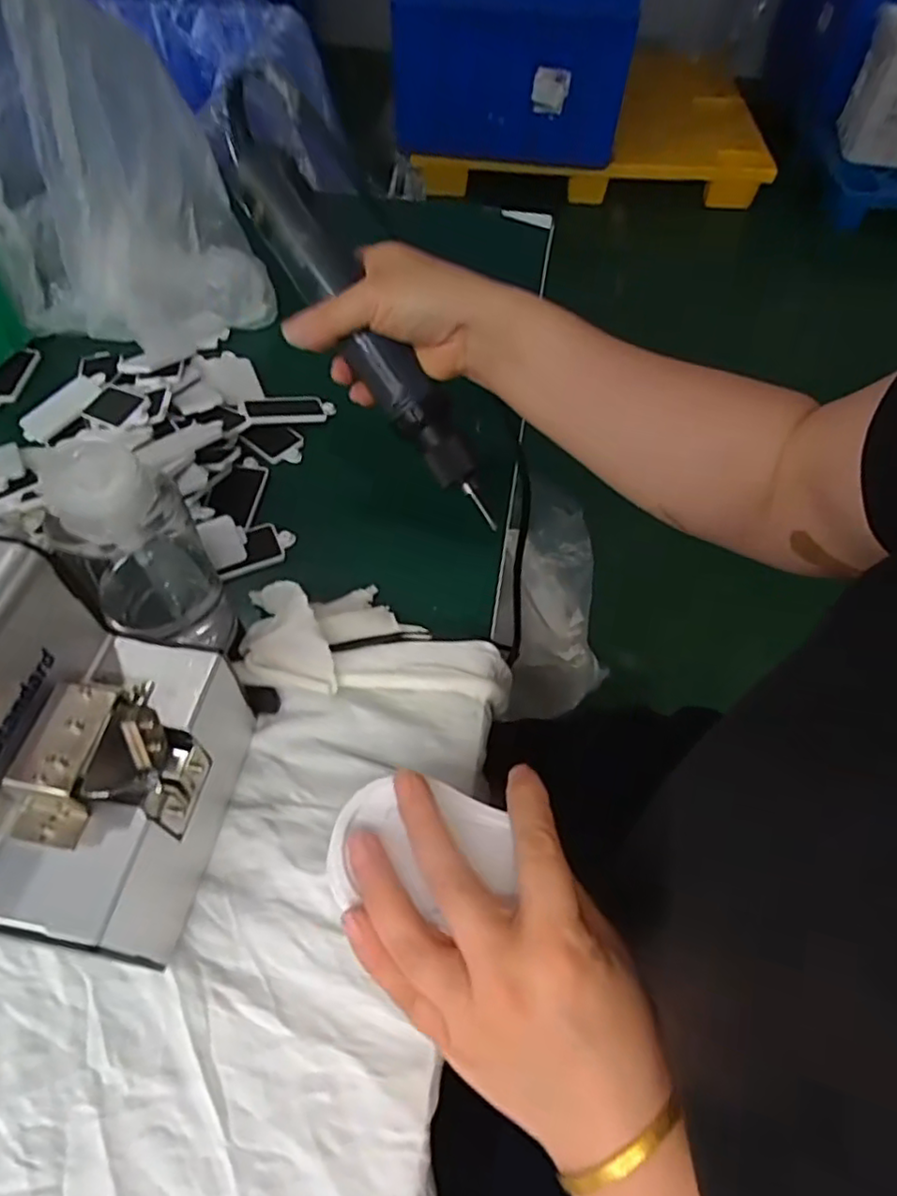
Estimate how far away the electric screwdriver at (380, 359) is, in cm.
40.3
